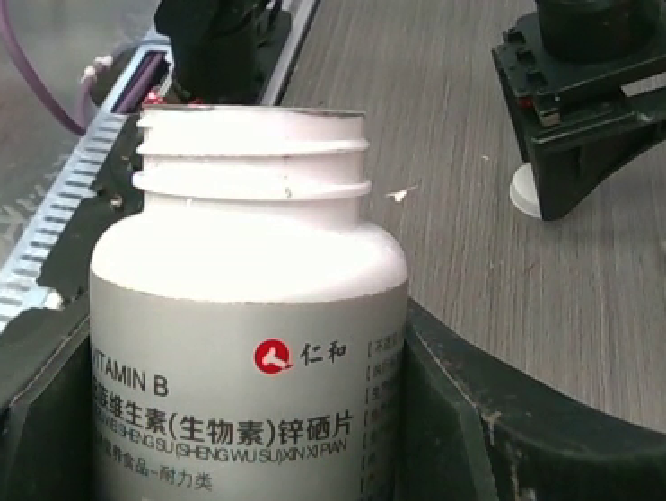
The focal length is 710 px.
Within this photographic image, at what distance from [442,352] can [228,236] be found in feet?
0.116

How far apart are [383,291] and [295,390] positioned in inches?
0.74

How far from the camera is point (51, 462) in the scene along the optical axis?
0.311 feet

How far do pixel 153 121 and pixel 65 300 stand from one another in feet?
1.117

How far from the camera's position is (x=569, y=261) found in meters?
0.437

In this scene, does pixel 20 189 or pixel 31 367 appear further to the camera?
pixel 20 189

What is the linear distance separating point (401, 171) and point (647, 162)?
0.534ft

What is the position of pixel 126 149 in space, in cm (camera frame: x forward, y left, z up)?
(48.5, 14.6, 7.1)

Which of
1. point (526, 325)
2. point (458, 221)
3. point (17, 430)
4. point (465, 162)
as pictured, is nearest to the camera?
point (17, 430)

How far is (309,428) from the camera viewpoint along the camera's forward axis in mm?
95

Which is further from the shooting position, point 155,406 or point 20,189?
point 20,189

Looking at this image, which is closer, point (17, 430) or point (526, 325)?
point (17, 430)

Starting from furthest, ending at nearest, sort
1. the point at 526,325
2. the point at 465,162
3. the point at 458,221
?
the point at 465,162 > the point at 458,221 > the point at 526,325

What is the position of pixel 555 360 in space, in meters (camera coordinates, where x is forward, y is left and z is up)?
(0.396, -0.119, -0.058)

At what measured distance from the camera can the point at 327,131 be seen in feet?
0.320

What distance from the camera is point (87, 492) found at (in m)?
0.112

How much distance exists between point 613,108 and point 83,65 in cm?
39.6

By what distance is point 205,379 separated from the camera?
91 mm

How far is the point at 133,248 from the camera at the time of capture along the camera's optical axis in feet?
0.318

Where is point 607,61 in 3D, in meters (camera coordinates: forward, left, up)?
(0.355, -0.134, 0.093)

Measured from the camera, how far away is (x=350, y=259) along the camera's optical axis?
0.098m

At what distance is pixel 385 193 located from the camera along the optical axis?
1.540 ft

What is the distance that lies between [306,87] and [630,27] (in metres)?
0.253
